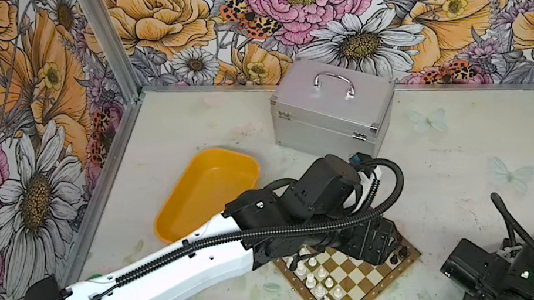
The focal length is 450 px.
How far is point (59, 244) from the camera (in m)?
0.94
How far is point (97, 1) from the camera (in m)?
1.05
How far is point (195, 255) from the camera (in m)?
0.47
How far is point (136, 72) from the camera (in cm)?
124.8
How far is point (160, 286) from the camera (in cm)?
44.8
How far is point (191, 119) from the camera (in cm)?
117.3
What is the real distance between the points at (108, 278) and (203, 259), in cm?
9.2
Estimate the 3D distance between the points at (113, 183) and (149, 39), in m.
0.38
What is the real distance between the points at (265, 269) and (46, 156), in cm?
49.8
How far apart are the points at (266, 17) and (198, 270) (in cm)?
78.0
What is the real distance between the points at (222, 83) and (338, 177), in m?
0.83
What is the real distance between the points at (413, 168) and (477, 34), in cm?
39.5
